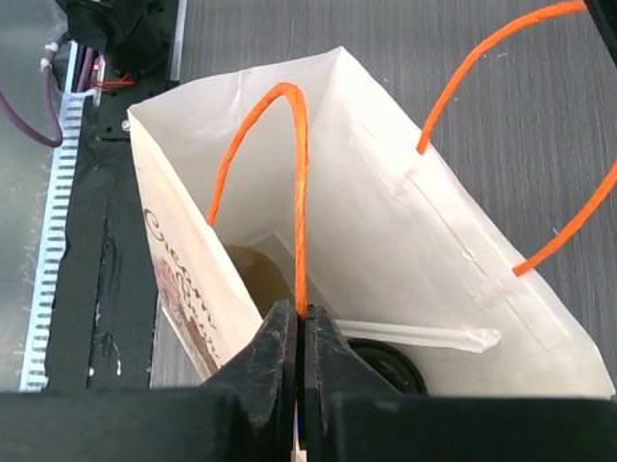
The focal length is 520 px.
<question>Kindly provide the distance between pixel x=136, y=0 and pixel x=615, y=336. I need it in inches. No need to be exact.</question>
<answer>About 20 inches</answer>
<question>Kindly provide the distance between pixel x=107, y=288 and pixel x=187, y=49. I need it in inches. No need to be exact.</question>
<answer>About 11 inches</answer>
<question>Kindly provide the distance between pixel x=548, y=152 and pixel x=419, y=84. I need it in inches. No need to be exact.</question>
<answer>About 6 inches</answer>
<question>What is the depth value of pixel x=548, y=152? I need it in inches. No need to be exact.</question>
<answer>About 20 inches</answer>
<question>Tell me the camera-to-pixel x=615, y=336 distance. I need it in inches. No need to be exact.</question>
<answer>About 18 inches</answer>
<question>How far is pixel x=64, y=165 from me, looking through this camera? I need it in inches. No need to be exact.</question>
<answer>About 22 inches</answer>
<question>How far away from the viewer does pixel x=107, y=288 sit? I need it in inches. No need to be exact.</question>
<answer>About 20 inches</answer>
